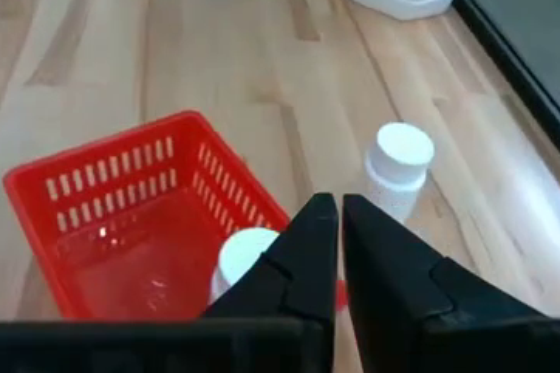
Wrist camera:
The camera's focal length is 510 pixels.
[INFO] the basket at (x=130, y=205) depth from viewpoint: 31 cm.
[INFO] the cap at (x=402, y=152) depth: 30 cm.
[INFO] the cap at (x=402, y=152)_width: 3 cm.
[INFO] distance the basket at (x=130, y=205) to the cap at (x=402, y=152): 17 cm.
